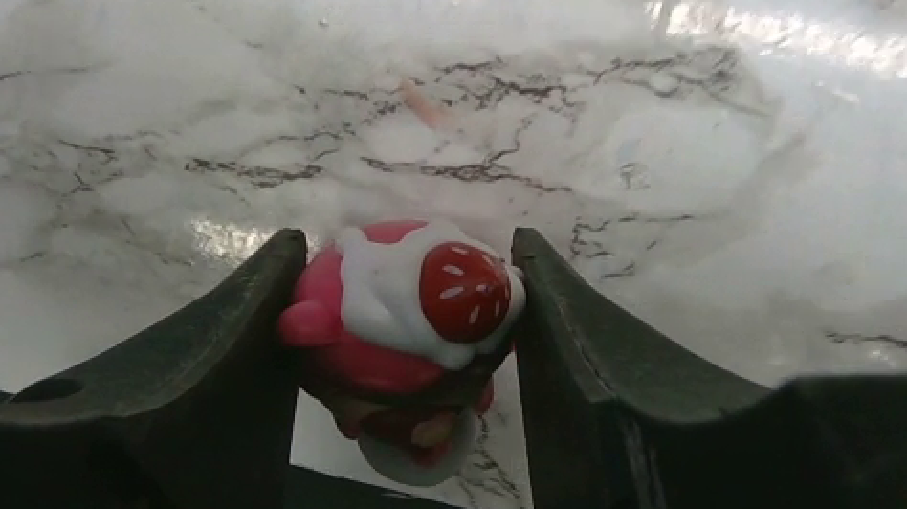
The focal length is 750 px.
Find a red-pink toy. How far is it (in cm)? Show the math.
Pixel: (400, 318)
Endpoints: (296, 291), (491, 384)
Span in pixels = √((491 − 296)² + (384 − 291)²) = 216 px
Physical span ≈ 3.5 cm
Distance from the camera = focal length × physical span / span in pixels = 750 × 3.5 / 216 = 12.2 cm
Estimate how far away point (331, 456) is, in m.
0.178
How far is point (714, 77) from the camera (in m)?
0.167
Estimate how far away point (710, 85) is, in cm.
16.7
